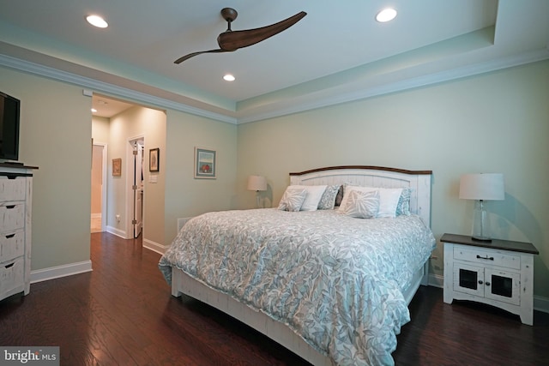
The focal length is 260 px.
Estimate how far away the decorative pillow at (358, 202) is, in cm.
270.1
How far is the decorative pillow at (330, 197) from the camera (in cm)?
339.1
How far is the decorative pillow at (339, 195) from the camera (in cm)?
344.7
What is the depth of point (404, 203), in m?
2.871
